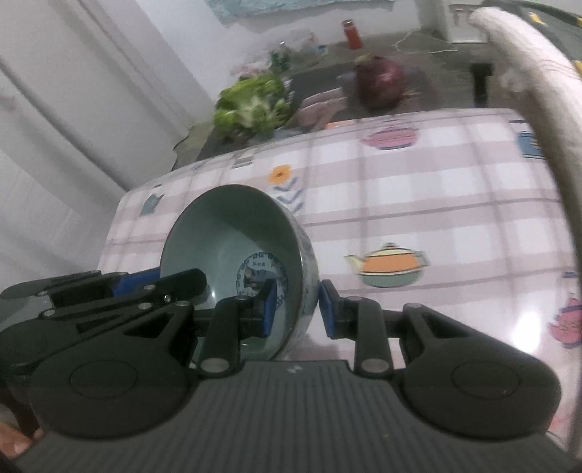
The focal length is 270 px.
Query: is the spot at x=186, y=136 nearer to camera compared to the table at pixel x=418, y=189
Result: No.
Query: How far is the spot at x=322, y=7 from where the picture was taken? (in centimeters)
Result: 135.3
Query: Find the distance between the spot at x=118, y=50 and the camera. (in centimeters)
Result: 108.5
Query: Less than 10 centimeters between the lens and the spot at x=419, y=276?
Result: No.
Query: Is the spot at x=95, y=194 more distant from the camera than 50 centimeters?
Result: Yes.
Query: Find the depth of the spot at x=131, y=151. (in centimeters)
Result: 128.4
